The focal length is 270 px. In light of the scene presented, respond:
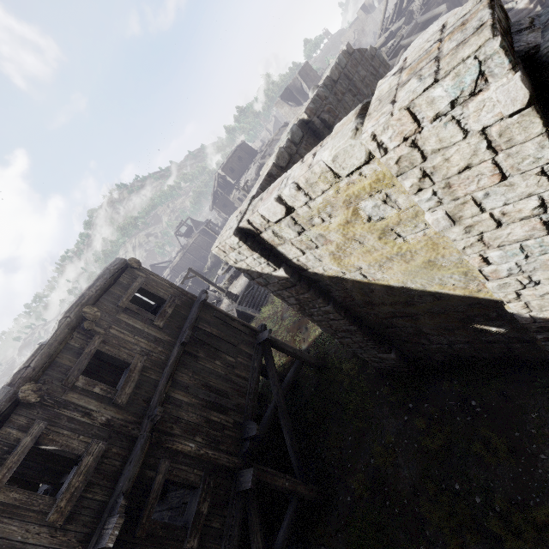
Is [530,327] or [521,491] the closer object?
[530,327]

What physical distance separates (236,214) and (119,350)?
4.72 m

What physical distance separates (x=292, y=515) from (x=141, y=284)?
811 cm

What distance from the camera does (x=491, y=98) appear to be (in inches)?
95.1

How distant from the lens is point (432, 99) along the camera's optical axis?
8.46 feet

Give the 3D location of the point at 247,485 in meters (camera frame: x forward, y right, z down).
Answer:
(6.86, -0.68, 5.27)

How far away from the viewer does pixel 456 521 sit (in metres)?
5.75

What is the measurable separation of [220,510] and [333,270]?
641 centimetres

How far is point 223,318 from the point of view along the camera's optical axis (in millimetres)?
10211

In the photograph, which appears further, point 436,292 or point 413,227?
point 436,292

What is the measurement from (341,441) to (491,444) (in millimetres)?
4690

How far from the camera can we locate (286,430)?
9203mm

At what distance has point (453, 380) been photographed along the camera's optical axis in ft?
23.9

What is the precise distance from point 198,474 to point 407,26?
34182mm

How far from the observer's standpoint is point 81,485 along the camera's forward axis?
5.38 meters

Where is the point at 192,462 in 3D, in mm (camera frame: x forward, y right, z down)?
(6859, -2047, 4705)

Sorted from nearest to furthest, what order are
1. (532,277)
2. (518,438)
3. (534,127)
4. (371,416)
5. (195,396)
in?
(534,127)
(532,277)
(518,438)
(195,396)
(371,416)

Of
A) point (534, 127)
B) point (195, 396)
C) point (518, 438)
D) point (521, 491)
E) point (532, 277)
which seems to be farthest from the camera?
point (195, 396)

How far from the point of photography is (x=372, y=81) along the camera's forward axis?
11828mm

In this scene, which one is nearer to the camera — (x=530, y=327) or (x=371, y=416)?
(x=530, y=327)

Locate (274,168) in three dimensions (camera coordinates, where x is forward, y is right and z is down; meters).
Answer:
(7.38, -0.01, -2.85)

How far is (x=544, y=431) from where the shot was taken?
17.9 ft

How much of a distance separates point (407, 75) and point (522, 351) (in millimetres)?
6184
